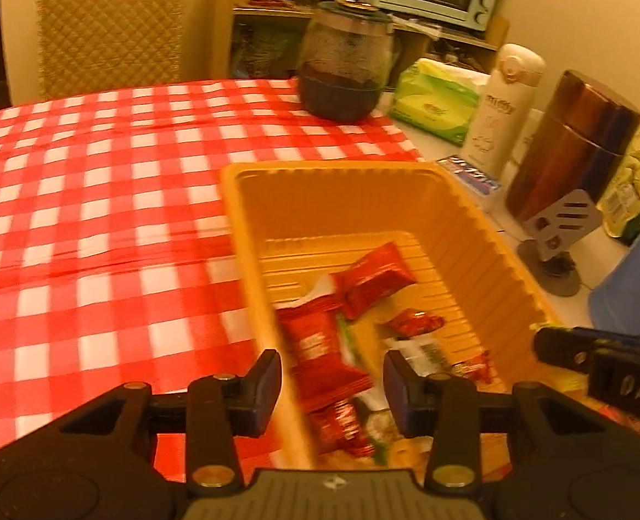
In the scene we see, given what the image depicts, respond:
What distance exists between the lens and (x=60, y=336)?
25.2 cm

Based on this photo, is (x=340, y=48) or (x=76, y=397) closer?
(x=76, y=397)

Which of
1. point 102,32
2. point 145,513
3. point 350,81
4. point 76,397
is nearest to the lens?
point 145,513

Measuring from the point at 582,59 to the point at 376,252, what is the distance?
103.4 cm

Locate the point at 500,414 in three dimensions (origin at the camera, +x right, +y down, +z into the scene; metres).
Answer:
(0.043, 0.037, 0.087)

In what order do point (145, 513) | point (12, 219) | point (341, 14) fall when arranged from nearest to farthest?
1. point (145, 513)
2. point (12, 219)
3. point (341, 14)

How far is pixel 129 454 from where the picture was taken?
6.2 cm

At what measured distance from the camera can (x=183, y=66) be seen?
4.057ft

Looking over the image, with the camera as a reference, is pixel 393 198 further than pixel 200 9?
No

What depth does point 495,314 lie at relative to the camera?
1.000 ft

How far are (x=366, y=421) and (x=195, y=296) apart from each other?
0.517ft

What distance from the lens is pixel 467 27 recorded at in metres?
1.150

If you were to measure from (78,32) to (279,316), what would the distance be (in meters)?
1.077

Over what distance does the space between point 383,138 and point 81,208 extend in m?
0.386

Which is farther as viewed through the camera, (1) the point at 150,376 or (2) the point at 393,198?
(2) the point at 393,198

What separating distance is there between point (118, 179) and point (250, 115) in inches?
8.25

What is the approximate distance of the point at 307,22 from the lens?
127.4cm

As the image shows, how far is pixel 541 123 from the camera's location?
0.412m

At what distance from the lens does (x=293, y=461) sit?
6.70 inches

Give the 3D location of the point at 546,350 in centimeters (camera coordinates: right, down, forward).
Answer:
(11.6, 4.7, 18.4)

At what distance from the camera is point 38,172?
37.4 centimetres

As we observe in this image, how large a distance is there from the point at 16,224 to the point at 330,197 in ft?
1.003

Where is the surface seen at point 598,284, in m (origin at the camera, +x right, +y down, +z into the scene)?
(0.313, 0.028, 0.384)
